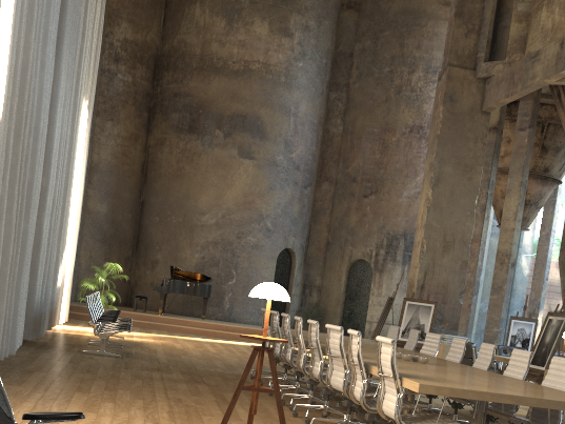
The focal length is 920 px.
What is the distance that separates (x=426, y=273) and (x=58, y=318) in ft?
23.7

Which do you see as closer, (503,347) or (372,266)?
(503,347)

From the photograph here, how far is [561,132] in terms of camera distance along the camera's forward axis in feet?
71.1

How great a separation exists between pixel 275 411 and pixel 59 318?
917 centimetres

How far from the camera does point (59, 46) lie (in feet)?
45.8

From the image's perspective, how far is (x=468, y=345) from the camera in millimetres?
15626

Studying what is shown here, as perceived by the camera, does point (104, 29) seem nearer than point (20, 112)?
No

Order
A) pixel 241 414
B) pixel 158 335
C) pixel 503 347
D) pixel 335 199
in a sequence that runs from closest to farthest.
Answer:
pixel 241 414, pixel 503 347, pixel 158 335, pixel 335 199

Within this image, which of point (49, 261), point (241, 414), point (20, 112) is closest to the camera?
point (241, 414)

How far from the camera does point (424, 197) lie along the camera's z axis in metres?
20.2

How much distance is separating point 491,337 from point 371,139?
9621 millimetres

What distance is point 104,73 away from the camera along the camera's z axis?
2572 cm

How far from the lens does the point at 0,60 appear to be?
8469mm

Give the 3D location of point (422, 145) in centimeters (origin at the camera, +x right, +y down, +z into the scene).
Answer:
(396, -183, 2672)

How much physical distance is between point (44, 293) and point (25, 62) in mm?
5513

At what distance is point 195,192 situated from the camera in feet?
84.7

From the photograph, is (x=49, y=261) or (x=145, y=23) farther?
(x=145, y=23)

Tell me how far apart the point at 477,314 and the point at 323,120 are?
24.2 ft

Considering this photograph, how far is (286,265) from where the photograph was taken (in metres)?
26.8

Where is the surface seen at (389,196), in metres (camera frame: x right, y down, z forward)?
(3.06, -0.43, 26.73)

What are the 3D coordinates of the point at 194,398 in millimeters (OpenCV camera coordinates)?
(-959, 1995, 9840)

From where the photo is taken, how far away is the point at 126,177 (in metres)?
26.3

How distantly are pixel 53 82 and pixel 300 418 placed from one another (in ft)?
22.8
